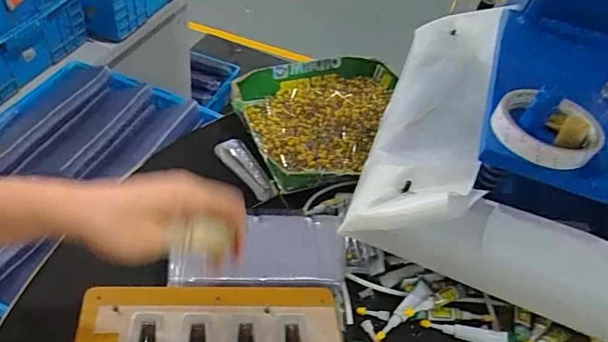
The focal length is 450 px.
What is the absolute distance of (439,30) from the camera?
0.74 m

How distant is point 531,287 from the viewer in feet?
1.52

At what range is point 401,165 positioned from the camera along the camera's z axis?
496 millimetres

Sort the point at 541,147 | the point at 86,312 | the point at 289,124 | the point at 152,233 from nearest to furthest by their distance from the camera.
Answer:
the point at 152,233 → the point at 86,312 → the point at 541,147 → the point at 289,124

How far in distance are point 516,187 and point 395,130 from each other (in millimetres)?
140

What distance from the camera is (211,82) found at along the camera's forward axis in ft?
5.29

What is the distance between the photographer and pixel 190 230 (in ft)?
0.96

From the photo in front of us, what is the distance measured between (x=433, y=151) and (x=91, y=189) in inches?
14.51

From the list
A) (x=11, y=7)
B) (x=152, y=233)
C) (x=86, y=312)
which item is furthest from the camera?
(x=11, y=7)

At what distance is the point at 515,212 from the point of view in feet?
1.53

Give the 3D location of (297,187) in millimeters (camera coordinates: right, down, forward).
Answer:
(-10, 21, 538)

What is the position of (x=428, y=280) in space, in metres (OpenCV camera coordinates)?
(0.128, 0.117, 0.491)

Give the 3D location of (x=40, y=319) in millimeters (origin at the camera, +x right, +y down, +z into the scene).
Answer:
(-246, 139, 387)

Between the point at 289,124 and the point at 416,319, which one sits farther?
the point at 289,124

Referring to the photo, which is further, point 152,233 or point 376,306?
point 376,306

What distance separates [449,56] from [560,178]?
285 mm

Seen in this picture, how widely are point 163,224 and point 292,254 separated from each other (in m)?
0.23

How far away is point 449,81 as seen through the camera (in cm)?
62.3

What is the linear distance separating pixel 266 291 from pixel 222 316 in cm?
4.7

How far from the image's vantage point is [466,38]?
0.71m

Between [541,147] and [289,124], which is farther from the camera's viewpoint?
[289,124]

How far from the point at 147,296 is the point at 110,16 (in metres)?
0.79

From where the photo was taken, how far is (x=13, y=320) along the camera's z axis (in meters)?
0.38
